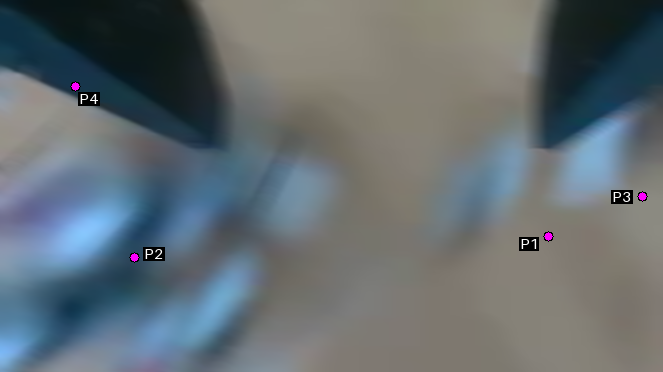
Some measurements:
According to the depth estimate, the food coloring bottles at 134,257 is 29.9 cm from the camera.
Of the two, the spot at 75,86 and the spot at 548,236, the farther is the spot at 548,236.
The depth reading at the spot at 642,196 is 25.0 cm.
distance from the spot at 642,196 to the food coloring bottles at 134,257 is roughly 23.0 cm
